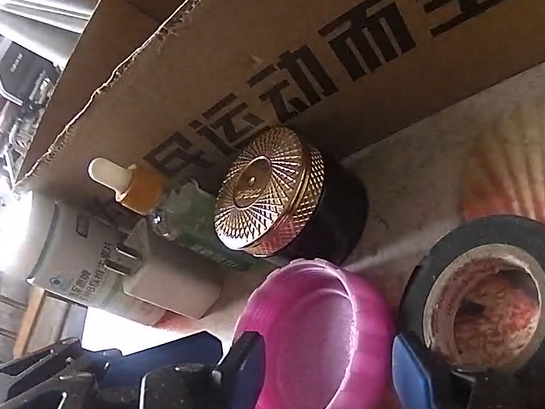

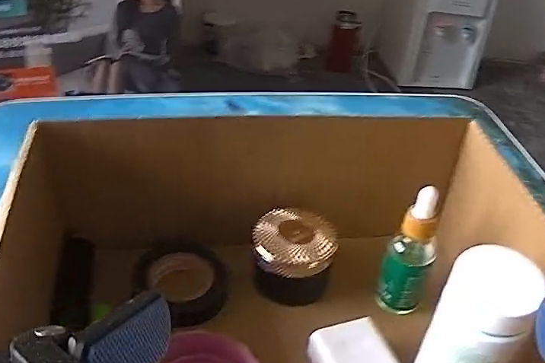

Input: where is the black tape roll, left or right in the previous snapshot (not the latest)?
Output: right
